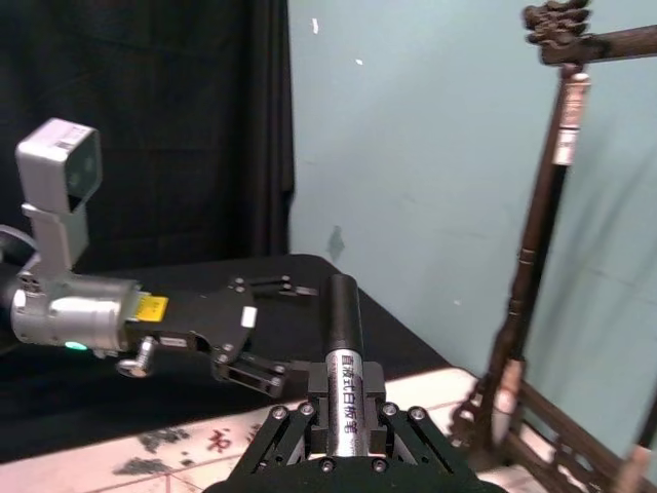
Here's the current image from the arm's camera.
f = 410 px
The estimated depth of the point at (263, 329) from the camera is 529 millimetres.
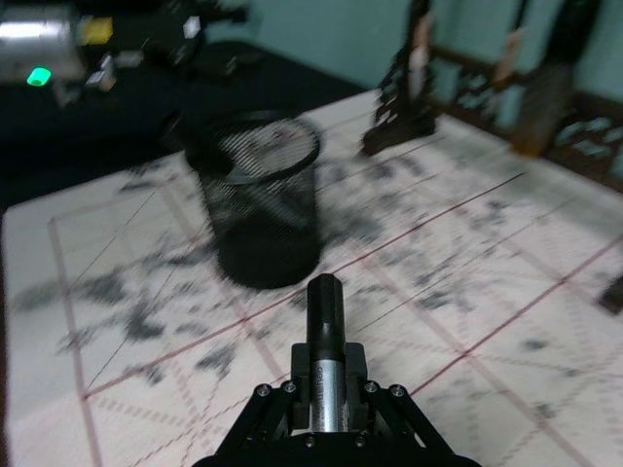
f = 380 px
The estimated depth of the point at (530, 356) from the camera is 220 millimetres.
